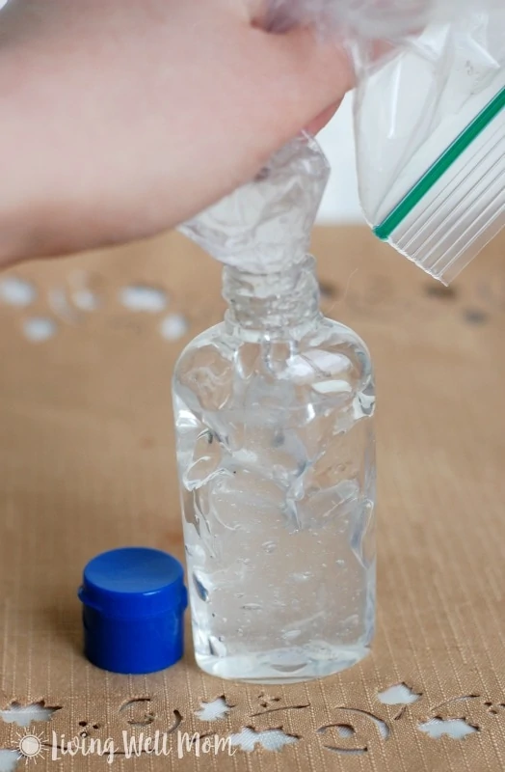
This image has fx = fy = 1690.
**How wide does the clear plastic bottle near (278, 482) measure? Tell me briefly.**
Something like 42 mm.

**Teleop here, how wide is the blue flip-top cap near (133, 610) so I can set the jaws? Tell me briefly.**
Just about 22 mm.

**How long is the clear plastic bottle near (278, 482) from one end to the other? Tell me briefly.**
I'd say 90 mm.

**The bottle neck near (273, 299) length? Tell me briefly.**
Probably 20 mm.

